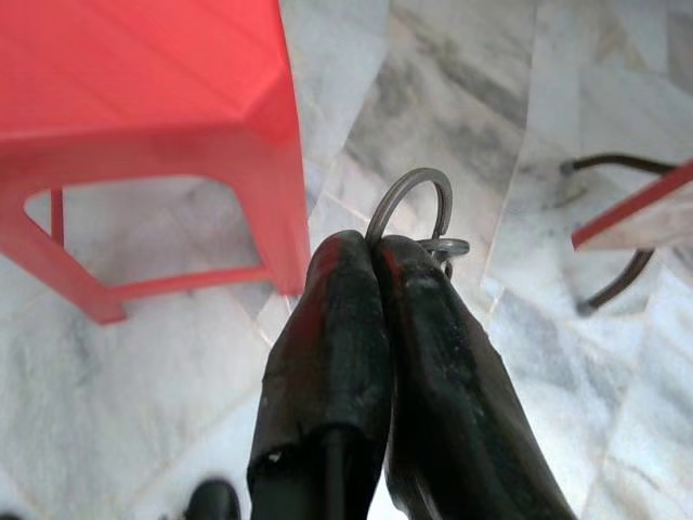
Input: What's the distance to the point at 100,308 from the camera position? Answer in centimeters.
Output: The z-distance from the camera to the point at 100,308 is 55 centimeters.
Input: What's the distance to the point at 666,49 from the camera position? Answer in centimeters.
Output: The z-distance from the camera to the point at 666,49 is 89 centimeters.
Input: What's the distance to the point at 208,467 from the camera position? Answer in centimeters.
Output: The z-distance from the camera to the point at 208,467 is 58 centimeters.
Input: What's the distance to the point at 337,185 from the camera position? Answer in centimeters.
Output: The z-distance from the camera to the point at 337,185 is 73 centimeters.
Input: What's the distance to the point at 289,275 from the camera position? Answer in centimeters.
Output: The z-distance from the camera to the point at 289,275 is 57 centimeters.
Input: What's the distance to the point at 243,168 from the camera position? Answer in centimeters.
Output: The z-distance from the camera to the point at 243,168 is 30 centimeters.
